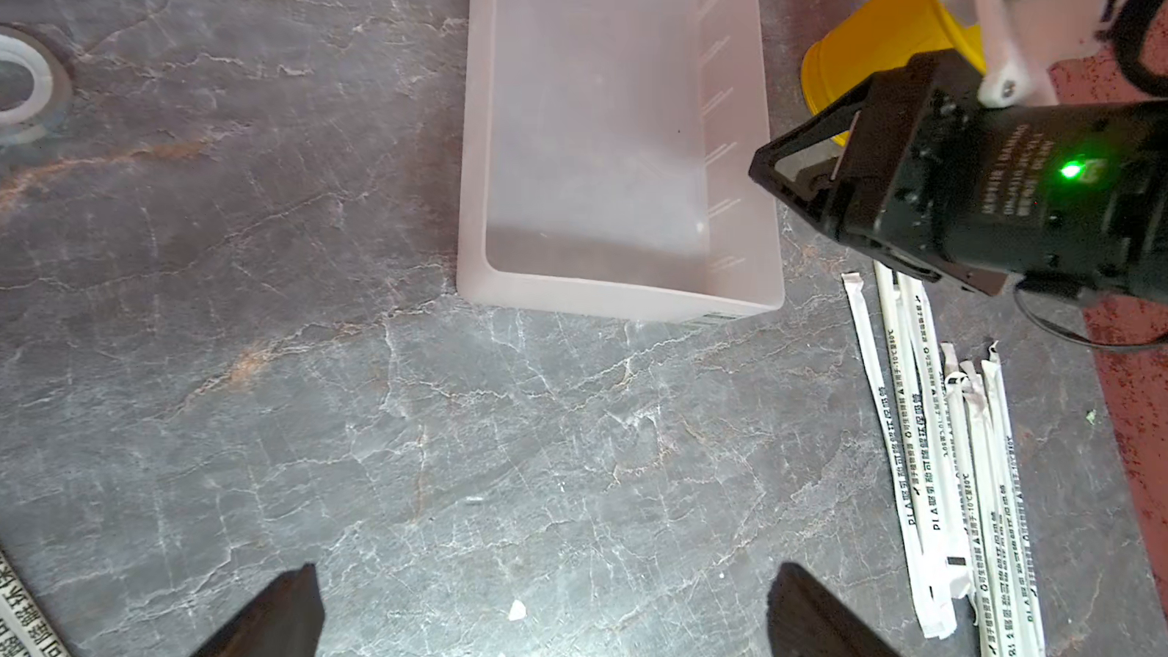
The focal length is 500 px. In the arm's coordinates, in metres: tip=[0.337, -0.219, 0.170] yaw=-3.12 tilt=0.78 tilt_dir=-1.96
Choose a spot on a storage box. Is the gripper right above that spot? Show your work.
Storage box: pixel (616, 214)
Spot straight below the gripper: (422, 499)
Offset right in the picture ≈ 0.111 m
Offset up in the picture ≈ 0.153 m
Picture right, in the arm's axes = (cos(yaw), sin(yaw)) = (cos(-3.12), sin(-3.12)) = (-1.000, -0.022)
Picture up, in the arm's axes = (-sin(yaw), cos(yaw)) = (0.022, -1.000)
Move = offset right × picture right + offset up × picture up = 0.111 × (-1.000, -0.022) + 0.153 × (0.022, -1.000) = (-0.108, -0.155) m
Target = tip + move = (0.337, -0.219) + (-0.108, -0.155) = (0.229, -0.374) m
Length of the move = √((-0.108)² + (-0.155)²) = 0.189 m
Lined up (within 0.02 m)? 0.189 ≥ 0.02, so no
